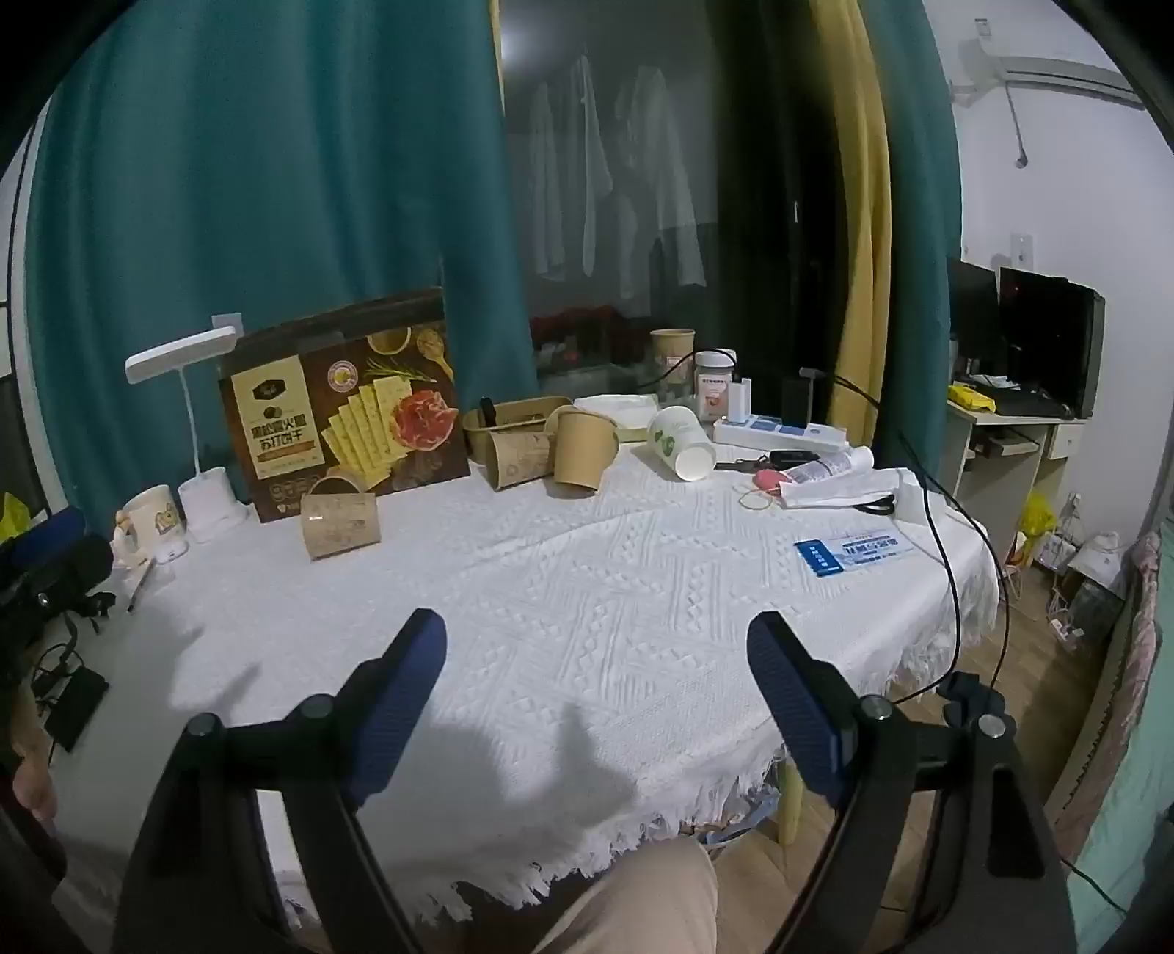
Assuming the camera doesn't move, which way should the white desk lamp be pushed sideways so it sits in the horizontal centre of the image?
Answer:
right
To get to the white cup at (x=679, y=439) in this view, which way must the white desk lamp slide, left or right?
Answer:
right
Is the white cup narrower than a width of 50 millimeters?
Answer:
No.
